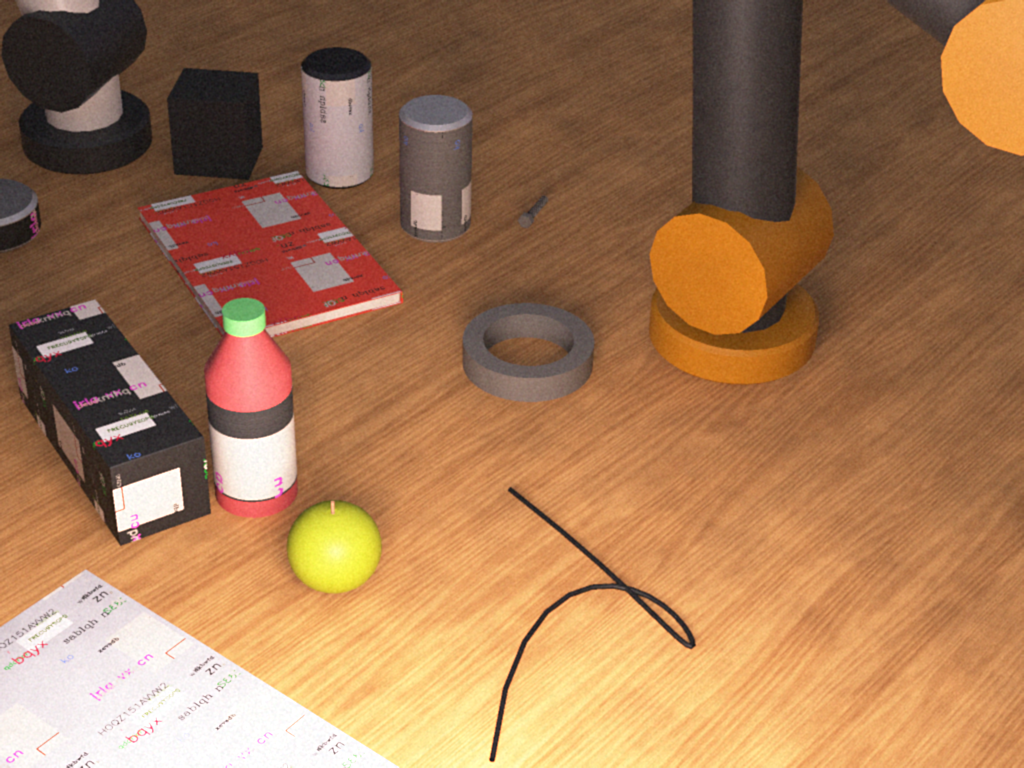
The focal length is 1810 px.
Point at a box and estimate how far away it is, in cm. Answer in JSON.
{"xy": [215, 123], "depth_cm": 172.4}
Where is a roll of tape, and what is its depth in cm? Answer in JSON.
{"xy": [528, 377], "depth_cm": 146.5}
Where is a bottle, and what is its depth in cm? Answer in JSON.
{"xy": [250, 415], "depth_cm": 129.6}
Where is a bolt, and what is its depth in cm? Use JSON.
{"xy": [532, 213], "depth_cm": 170.3}
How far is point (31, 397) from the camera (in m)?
1.43
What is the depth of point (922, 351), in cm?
155.2
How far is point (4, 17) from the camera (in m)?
2.04
